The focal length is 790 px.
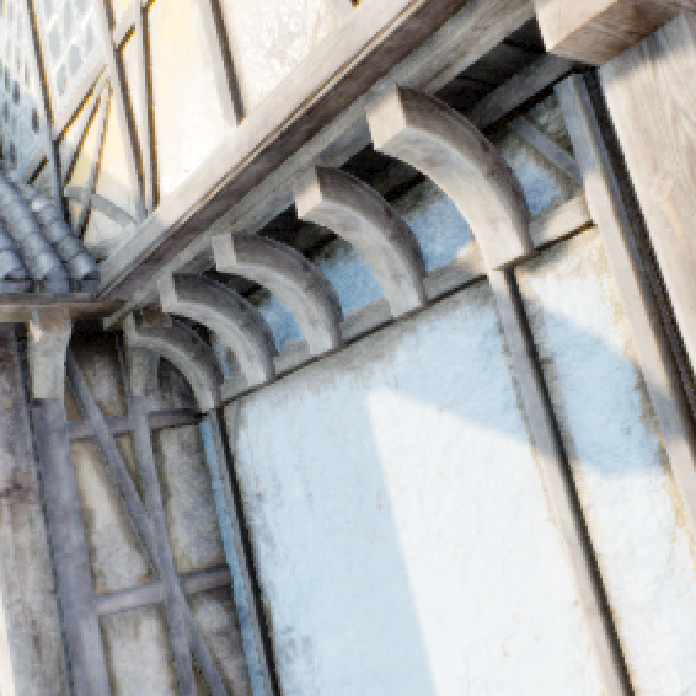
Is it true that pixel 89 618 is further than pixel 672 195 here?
Yes

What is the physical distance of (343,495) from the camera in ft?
11.4

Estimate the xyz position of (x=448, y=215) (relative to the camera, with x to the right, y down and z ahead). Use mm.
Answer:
(358, -482, 2951)

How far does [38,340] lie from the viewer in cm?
371

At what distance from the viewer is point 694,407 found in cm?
232

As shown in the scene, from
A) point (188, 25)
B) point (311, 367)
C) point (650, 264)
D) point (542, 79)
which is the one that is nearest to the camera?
point (650, 264)

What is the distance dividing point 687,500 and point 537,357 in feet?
2.12

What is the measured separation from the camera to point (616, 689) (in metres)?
2.47

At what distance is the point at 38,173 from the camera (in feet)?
14.6

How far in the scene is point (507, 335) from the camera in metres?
2.73

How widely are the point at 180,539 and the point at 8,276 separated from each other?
1616 mm

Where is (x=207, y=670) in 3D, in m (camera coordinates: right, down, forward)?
(-0.73, 1.66, 3.94)

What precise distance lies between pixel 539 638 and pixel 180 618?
6.49ft

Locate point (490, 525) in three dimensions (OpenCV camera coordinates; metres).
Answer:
(0.50, 0.64, 2.86)

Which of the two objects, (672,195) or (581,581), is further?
(581,581)

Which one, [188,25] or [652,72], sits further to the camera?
[188,25]

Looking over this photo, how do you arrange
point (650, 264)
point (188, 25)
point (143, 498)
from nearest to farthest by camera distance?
point (650, 264), point (188, 25), point (143, 498)

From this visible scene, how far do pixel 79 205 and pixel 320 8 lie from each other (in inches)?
79.8

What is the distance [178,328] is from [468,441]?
1817 mm

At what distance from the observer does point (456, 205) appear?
2697 millimetres

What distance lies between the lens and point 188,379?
418cm

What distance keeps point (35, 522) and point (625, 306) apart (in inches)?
114

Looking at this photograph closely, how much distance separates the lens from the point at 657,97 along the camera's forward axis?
215cm
